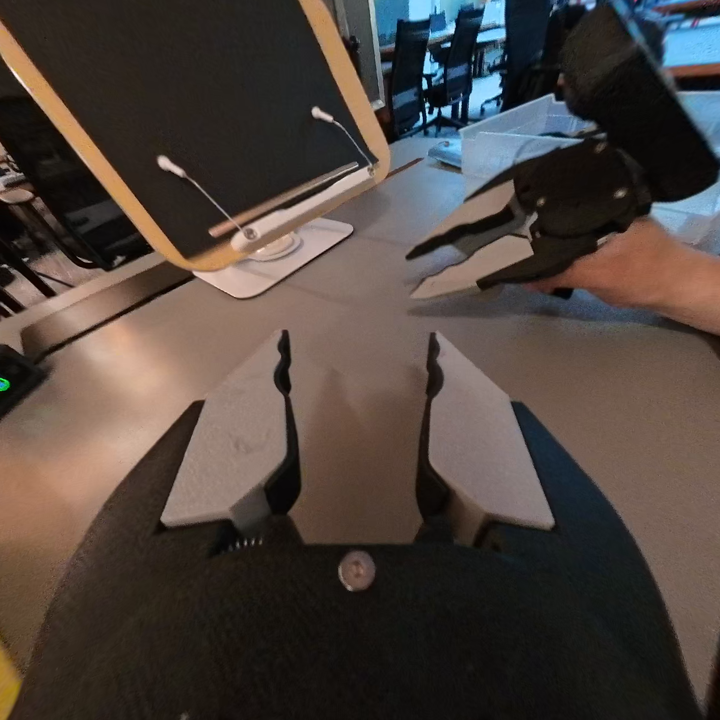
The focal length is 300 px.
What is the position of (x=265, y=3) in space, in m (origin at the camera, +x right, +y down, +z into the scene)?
(-0.104, -0.392, 0.332)

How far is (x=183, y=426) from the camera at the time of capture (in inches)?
3.21

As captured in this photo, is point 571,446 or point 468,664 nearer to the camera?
point 468,664

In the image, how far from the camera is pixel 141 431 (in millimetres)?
272

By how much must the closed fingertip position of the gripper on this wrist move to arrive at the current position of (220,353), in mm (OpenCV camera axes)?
(-152, 8, 178)

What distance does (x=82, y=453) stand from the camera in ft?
0.87

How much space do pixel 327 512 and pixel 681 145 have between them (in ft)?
0.93

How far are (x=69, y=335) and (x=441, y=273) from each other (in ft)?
1.57

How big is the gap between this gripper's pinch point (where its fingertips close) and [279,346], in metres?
0.05

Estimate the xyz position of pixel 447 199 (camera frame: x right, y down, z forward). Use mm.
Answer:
(150, -274, 514)

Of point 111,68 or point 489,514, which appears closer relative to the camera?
point 489,514

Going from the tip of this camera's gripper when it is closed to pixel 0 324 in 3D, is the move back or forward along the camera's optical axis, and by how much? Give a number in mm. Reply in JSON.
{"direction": "forward", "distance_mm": 299}

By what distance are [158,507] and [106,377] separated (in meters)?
0.36

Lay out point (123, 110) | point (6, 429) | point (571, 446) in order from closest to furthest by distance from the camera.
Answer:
1. point (571, 446)
2. point (123, 110)
3. point (6, 429)

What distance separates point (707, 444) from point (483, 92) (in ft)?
20.89

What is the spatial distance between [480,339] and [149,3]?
431mm

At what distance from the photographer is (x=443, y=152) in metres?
0.64

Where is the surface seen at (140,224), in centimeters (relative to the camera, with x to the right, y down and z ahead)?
(-19.5, -12.0, 26.9)

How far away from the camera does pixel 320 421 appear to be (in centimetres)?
25.1

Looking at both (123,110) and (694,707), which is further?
(123,110)

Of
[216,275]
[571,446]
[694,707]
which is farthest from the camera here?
[216,275]

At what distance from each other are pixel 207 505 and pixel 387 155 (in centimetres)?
49.0

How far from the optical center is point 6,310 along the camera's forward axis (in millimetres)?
1702

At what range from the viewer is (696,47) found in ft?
3.98

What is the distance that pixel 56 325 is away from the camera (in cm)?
42.3

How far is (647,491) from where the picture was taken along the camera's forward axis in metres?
0.18

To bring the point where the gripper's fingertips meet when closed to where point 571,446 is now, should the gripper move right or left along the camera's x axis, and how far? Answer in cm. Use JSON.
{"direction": "right", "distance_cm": 14.4}
